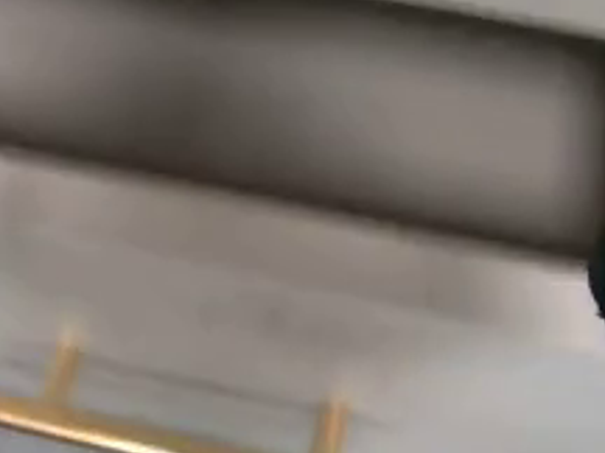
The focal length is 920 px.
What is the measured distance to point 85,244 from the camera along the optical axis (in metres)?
0.232

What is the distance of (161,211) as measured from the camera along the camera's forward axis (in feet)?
0.766

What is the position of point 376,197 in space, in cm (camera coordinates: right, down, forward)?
(2.9, -1.2, 39.5)

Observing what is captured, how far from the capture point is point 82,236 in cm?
23.2

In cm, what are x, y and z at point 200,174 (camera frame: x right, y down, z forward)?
(-4.6, -2.3, 40.0)

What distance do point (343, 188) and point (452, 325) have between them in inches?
6.70

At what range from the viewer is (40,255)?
0.246 metres

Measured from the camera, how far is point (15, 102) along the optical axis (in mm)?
402

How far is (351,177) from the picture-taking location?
39.7cm

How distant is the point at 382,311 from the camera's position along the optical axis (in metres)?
0.234

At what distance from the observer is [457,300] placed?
231 millimetres

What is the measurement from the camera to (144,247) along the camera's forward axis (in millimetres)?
230

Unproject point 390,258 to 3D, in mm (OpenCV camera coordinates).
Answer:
(21, 8, 233)
